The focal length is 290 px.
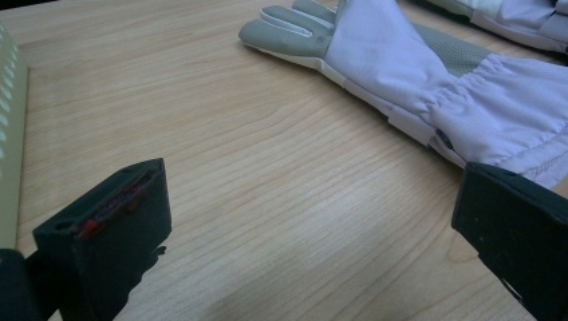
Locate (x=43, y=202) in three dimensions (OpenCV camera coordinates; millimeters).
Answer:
(-121, 22, 145)

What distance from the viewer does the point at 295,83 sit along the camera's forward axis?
0.714 feet

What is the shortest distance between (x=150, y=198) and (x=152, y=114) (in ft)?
0.440

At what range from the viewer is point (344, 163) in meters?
0.161

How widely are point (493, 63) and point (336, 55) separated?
0.306 feet

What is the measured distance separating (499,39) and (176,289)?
322 mm

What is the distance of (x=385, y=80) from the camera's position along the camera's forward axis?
0.171 m

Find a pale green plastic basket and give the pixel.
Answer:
(10, 134)

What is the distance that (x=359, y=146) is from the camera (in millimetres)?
170

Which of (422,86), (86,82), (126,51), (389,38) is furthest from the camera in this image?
(126,51)

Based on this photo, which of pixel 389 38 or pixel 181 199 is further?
pixel 389 38

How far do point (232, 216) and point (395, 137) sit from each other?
108 millimetres

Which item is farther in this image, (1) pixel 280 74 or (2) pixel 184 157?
(1) pixel 280 74

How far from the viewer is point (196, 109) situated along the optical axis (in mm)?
197

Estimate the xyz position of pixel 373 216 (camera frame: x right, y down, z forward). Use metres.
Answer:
(0.043, 0.027, 0.137)

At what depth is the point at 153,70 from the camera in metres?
0.235

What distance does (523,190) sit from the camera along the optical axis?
63 millimetres

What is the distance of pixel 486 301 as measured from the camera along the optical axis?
11.0 cm
